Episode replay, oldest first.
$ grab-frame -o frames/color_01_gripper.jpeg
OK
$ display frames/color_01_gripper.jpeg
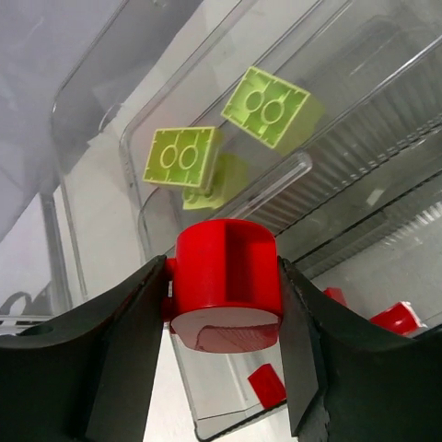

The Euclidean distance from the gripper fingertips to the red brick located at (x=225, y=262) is 0.030 m.
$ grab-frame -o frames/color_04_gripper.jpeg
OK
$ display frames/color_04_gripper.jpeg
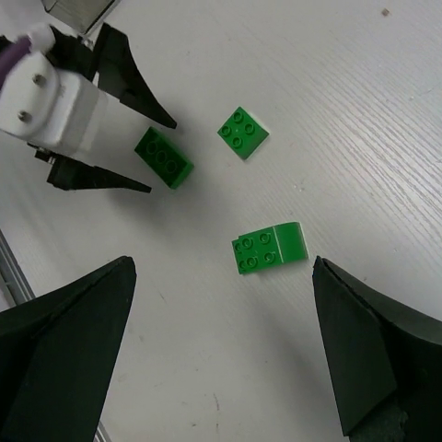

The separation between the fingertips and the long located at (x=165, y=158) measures 0.239 m.
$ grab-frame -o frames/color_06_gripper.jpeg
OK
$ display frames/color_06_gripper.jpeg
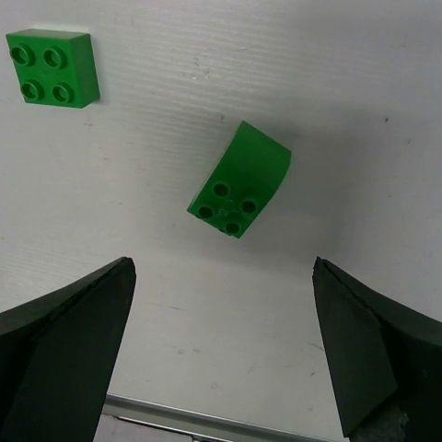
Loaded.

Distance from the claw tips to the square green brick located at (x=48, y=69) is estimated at 0.125 m.
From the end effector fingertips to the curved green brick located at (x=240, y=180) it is 0.047 m.
